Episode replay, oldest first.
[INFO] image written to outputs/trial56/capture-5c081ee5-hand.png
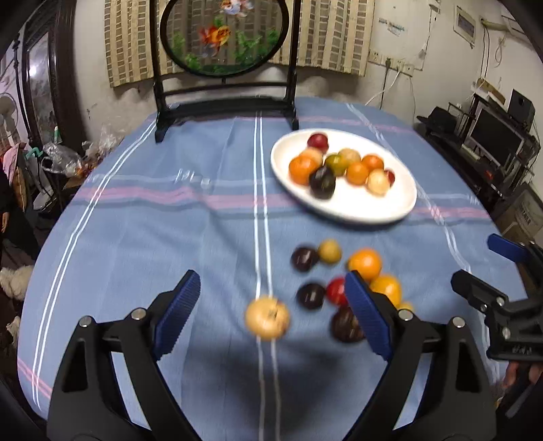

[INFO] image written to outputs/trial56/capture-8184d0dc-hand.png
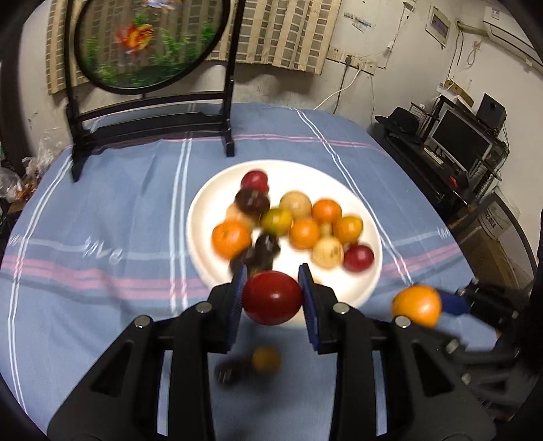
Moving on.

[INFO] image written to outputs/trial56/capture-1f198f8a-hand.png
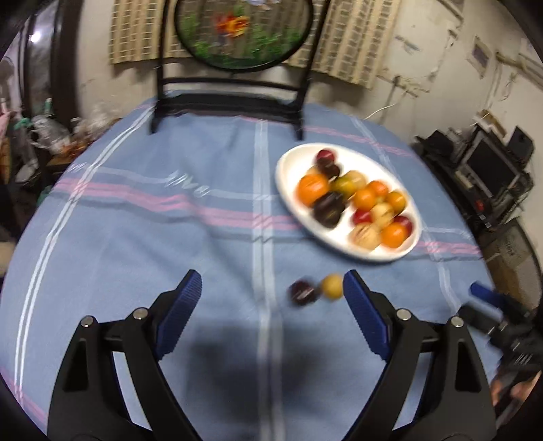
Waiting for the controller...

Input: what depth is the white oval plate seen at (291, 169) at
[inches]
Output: 13.0
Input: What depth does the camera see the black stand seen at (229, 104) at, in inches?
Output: 17.1
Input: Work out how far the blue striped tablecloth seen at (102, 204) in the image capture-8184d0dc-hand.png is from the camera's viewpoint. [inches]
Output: 9.8
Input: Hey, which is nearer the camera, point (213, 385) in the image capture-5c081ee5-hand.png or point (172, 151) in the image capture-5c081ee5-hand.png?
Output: point (213, 385) in the image capture-5c081ee5-hand.png
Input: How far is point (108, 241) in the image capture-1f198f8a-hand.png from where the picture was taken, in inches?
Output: 7.7
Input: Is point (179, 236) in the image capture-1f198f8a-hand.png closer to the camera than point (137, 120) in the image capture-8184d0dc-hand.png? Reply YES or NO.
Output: YES
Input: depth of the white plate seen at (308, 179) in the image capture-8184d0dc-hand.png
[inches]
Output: 13.2
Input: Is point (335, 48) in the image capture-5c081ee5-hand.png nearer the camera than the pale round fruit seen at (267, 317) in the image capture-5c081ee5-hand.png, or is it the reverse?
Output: pale round fruit seen at (267, 317) in the image capture-5c081ee5-hand.png
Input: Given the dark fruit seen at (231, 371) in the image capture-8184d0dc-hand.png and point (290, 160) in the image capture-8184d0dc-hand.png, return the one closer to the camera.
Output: dark fruit seen at (231, 371) in the image capture-8184d0dc-hand.png
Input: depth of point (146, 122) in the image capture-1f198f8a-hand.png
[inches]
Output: 15.3
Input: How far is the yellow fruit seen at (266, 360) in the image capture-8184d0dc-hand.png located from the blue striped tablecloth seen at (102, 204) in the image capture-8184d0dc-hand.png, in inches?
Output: 12.4
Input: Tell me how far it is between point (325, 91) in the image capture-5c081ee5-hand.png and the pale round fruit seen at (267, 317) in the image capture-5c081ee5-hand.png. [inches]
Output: 47.4
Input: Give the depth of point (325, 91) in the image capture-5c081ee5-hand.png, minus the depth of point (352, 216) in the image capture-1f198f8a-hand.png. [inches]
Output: 28.7
